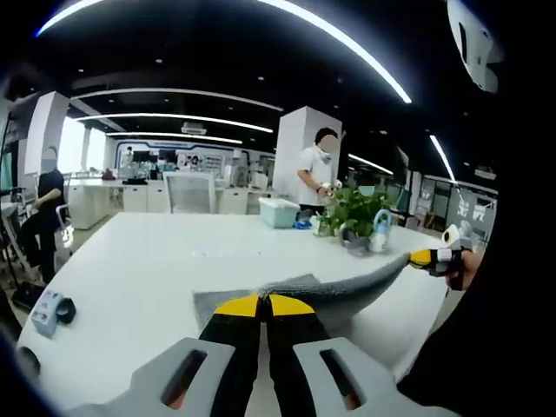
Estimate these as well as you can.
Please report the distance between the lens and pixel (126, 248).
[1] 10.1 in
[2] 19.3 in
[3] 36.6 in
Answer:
[2]
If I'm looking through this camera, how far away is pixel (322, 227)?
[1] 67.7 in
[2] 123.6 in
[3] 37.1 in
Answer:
[3]
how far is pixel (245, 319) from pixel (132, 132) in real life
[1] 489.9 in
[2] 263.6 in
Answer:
[2]
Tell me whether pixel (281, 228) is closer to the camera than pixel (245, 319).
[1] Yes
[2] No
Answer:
[2]
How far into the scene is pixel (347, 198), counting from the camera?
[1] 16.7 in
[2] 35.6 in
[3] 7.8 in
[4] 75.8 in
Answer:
[2]
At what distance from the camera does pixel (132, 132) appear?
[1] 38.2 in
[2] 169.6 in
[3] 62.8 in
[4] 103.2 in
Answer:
[2]
